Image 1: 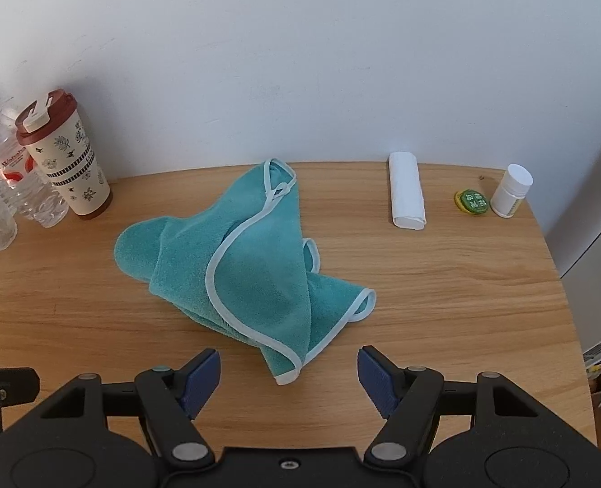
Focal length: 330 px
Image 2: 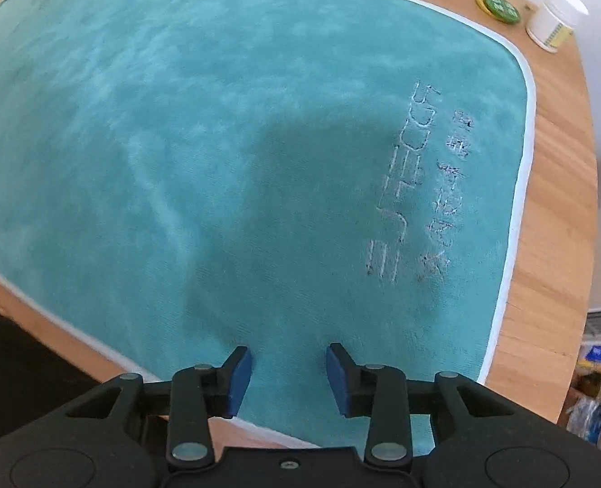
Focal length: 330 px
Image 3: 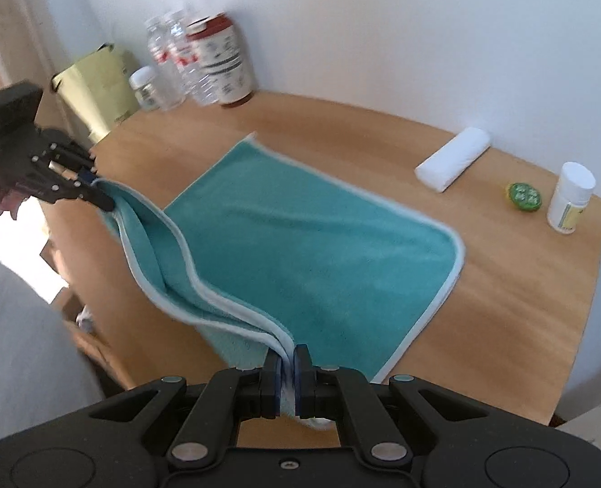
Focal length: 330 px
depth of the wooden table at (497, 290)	10.8 inches.
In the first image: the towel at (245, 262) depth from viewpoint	11.0 inches.
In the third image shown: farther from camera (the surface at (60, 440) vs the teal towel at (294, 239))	The teal towel at (294, 239).
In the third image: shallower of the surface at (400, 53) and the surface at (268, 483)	The surface at (268, 483).
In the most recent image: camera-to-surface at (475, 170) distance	14.7 inches.
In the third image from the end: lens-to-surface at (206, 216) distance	12.2 inches.
